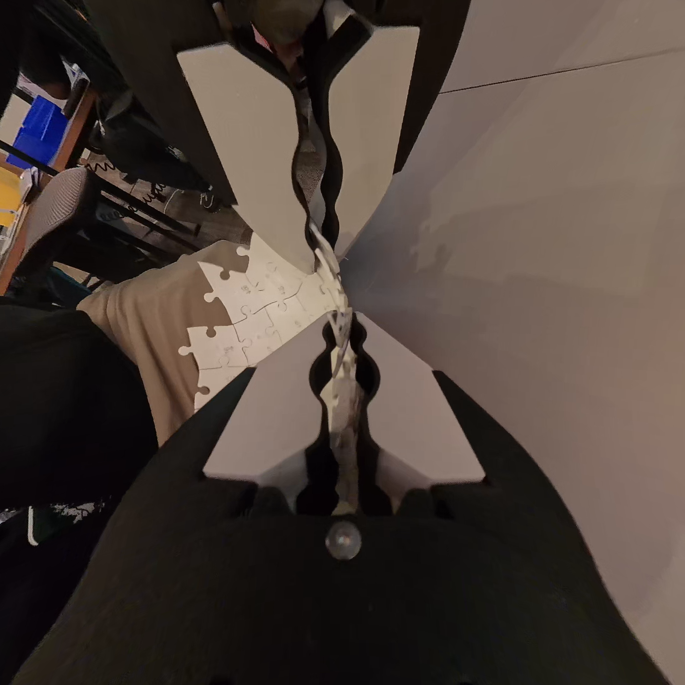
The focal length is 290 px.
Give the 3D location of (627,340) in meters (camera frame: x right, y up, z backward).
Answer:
(0.102, 0.001, -0.103)

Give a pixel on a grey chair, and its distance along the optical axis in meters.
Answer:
[55,207], 0.316 meters

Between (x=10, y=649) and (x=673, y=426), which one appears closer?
(x=673, y=426)

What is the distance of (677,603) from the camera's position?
8.3 cm

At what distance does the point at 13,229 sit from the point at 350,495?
1976 millimetres

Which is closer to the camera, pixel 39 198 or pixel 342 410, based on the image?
pixel 342 410

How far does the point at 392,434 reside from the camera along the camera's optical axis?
0.239ft

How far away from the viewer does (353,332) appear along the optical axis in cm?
12.7

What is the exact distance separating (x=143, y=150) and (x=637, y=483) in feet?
5.911

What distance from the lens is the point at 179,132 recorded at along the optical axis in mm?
81

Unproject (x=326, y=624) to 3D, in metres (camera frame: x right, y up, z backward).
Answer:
(-0.002, -0.040, -0.041)

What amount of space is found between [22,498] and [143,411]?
0.098 m

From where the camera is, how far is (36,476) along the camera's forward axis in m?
0.188

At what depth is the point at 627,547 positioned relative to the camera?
9.1 centimetres

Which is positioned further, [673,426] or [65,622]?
[673,426]

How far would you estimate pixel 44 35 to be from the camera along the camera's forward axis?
942mm

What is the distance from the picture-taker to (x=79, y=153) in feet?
4.372

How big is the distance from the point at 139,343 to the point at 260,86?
11.70 inches
